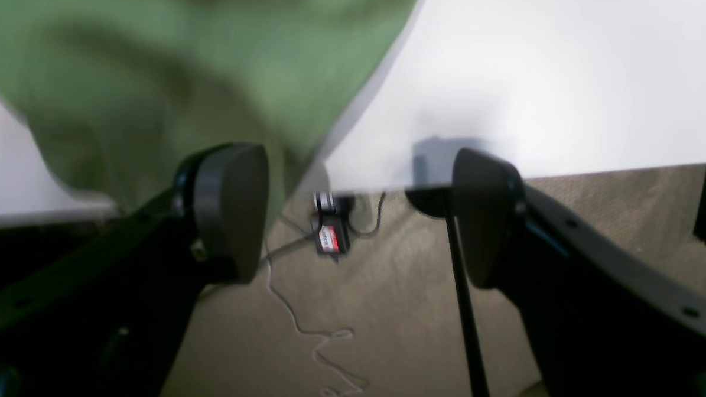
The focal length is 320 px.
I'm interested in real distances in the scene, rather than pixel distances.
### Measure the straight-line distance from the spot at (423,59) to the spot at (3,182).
24.7 centimetres.

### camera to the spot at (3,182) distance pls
19.0 centimetres.

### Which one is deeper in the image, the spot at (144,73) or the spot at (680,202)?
The spot at (680,202).

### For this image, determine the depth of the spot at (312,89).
13.0 centimetres.

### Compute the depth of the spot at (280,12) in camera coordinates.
12.4 centimetres.

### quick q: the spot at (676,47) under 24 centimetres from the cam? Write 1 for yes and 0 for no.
1

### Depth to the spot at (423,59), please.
12.4 centimetres.

